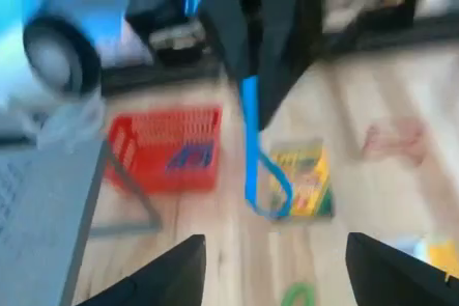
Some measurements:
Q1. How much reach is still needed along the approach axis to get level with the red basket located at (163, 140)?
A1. 38.6 cm

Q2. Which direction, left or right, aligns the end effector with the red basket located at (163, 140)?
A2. left

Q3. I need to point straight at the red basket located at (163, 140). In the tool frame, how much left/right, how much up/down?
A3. 13.8 cm to the left; 4.4 cm down

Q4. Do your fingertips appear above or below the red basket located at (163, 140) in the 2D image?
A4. below

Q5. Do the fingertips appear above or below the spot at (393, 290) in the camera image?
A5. above

